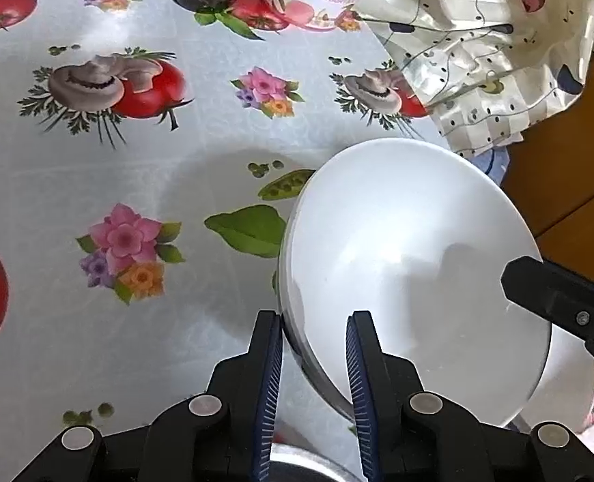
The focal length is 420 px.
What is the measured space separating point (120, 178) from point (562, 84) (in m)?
0.56

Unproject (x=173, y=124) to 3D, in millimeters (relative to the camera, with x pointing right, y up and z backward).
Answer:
(-82, 77, -264)

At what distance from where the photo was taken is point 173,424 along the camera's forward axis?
2.85 inches

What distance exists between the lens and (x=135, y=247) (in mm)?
217

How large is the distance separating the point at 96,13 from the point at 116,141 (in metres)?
0.15

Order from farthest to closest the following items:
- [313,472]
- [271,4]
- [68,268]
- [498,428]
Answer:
1. [271,4]
2. [68,268]
3. [313,472]
4. [498,428]

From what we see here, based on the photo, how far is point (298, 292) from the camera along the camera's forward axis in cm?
12.7

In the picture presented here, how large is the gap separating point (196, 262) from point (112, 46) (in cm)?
18.9

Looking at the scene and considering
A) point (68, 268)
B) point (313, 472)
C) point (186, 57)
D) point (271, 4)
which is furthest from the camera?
point (271, 4)

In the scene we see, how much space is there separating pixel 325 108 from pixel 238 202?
12.6 cm

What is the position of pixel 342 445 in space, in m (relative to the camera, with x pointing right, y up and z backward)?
(0.024, -0.111, -0.208)

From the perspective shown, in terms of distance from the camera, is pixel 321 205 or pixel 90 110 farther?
pixel 90 110

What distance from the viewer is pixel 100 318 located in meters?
0.19

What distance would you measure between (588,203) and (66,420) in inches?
39.27

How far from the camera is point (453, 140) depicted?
0.55 metres

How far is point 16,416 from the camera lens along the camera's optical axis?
153mm

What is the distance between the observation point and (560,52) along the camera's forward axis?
17.71 inches

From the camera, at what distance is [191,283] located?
0.22 m

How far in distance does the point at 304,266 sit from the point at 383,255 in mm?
43

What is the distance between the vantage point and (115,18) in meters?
0.29

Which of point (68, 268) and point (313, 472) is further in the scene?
point (68, 268)

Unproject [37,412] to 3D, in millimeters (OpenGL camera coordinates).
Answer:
(-122, -82, -159)

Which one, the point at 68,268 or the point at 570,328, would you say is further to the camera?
the point at 68,268
